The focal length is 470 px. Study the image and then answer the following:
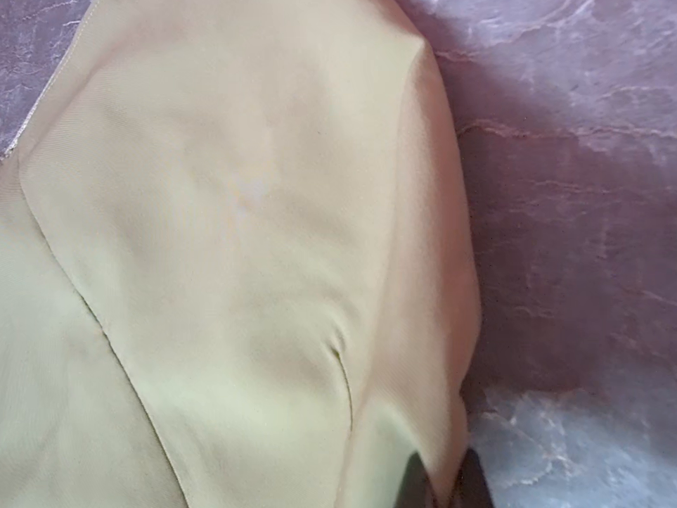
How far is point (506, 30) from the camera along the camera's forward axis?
0.160 meters

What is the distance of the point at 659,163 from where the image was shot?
0.123 m

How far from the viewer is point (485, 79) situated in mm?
162

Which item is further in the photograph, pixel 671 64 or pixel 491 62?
pixel 491 62

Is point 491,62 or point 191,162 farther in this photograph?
point 191,162

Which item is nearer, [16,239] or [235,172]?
[235,172]

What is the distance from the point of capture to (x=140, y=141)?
0.837 feet

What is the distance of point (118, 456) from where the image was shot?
0.748 ft

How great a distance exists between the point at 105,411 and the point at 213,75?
0.486ft

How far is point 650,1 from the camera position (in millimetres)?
130

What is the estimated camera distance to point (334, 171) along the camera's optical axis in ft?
0.599

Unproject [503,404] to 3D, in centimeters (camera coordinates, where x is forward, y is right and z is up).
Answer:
(14.3, 5.2, -4.3)

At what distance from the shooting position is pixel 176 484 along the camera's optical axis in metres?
0.204

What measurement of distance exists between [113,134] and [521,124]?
0.213 meters

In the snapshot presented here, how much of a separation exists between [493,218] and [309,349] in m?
0.077

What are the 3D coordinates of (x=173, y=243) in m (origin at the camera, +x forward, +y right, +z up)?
(0.228, -0.069, 0.006)

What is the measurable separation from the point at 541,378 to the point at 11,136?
1.297 ft

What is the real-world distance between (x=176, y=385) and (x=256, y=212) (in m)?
0.072

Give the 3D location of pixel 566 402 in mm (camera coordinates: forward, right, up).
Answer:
(132, 67, -40)

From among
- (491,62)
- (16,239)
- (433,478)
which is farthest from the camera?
(16,239)

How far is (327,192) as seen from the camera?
0.182 metres

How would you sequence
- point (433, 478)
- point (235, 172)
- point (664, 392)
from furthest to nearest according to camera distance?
point (235, 172)
point (664, 392)
point (433, 478)

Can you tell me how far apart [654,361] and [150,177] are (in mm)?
223
